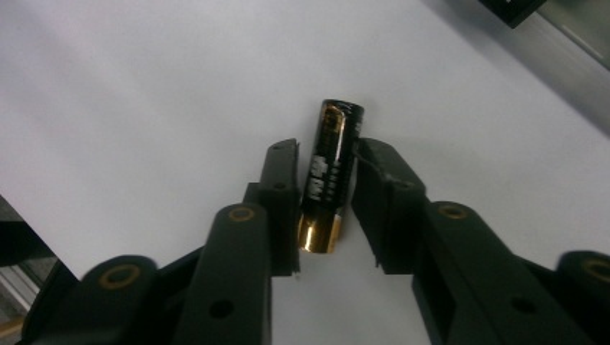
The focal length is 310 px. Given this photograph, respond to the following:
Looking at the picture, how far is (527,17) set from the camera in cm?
9.7

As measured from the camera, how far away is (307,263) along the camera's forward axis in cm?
11.3

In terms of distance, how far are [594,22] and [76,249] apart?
0.656ft

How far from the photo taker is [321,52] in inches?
4.25

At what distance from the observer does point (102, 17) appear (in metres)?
0.120

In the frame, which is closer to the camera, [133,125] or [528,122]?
[528,122]

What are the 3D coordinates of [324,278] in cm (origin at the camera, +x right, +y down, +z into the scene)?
(0.7, 3.8, 11.2)

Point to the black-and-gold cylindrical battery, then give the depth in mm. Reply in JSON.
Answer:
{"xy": [330, 176], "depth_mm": 95}

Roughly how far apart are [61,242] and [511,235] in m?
0.172

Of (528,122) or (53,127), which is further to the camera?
(53,127)

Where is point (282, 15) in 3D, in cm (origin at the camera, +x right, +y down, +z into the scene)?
(-0.8, -5.5, 10.9)

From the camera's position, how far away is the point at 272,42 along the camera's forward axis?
11.1cm

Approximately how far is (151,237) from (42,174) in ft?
0.181

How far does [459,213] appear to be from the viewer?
2.80 inches

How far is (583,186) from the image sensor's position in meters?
0.098

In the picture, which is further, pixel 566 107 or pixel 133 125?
pixel 133 125

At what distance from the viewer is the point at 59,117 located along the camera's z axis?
0.414ft

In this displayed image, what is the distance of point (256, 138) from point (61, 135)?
0.083 m
